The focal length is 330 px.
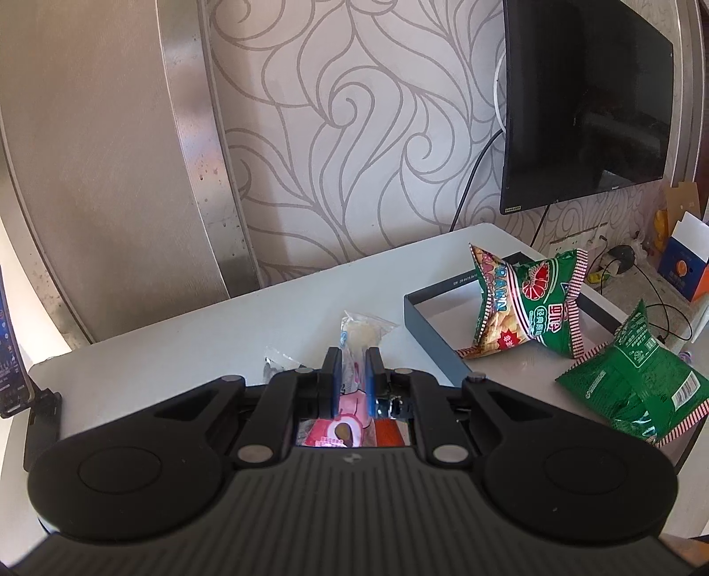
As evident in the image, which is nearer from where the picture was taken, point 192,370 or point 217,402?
point 217,402

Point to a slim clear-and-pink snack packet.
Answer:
[357, 355]

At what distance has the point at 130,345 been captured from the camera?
1.154ft

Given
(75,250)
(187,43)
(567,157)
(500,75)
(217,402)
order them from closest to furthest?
(217,402) → (187,43) → (75,250) → (500,75) → (567,157)

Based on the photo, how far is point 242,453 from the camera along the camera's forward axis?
5.9 centimetres

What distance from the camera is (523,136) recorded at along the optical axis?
0.487m

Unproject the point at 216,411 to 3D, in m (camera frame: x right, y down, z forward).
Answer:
(-0.035, 0.034, 0.075)

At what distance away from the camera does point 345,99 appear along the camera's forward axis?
45.0 cm

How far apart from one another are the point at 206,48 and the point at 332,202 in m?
0.316

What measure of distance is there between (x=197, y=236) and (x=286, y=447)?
0.432 m

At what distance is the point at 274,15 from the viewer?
0.345m

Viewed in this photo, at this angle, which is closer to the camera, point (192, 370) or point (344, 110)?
point (192, 370)

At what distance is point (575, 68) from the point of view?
43.9cm

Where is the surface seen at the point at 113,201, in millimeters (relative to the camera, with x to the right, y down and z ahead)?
(-329, -105, 357)

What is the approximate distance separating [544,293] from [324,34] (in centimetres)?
44.1

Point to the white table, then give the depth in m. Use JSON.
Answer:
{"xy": [186, 337], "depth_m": 0.361}

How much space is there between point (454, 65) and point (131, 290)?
646 mm

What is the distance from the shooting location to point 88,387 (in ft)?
0.959

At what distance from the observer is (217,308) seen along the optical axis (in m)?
0.404
